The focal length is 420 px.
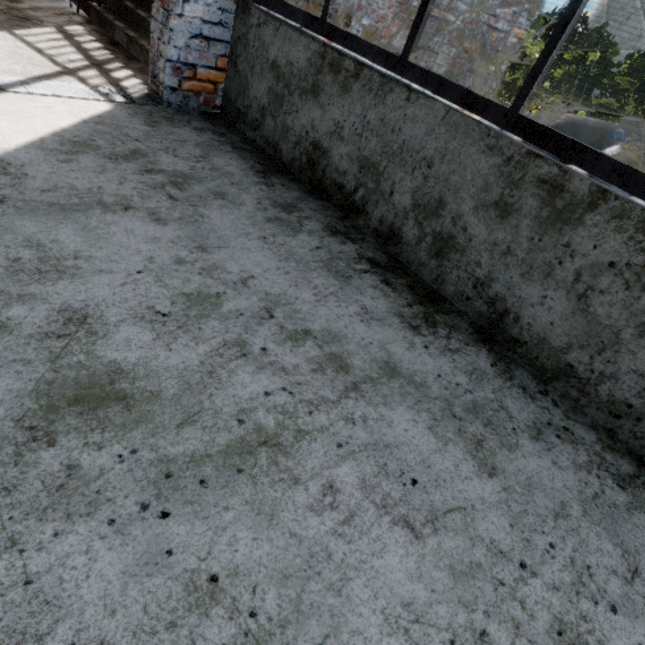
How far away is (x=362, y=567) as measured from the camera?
44.0 inches

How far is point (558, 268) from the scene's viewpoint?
2.00 meters

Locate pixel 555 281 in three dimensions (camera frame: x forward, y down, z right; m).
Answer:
(2.02, -0.18, 1.05)

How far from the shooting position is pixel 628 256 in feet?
5.95

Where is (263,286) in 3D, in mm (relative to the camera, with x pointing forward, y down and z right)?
(1960, -161, -283)

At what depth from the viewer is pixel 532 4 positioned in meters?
5.38

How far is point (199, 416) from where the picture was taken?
131 centimetres

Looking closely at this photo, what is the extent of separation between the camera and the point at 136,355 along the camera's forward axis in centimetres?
141

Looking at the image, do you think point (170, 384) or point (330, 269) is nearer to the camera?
point (170, 384)

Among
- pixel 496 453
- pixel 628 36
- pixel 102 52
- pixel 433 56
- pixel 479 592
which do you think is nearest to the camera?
pixel 479 592

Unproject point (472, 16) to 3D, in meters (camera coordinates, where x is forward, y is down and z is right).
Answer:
(4.90, -3.28, 1.59)

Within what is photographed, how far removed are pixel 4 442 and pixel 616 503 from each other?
2.06 meters

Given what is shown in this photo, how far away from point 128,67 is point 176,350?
141 inches

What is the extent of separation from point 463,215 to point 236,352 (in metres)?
1.42

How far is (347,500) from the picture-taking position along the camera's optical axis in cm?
126

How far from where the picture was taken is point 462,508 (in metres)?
1.38

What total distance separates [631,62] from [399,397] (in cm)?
2422

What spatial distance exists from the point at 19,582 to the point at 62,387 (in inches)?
21.7

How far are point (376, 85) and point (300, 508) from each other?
91.6 inches

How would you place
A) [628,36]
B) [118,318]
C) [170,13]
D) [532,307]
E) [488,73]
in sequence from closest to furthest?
[118,318]
[532,307]
[170,13]
[488,73]
[628,36]

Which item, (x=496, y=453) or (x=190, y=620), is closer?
(x=190, y=620)

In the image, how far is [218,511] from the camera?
1.10 meters
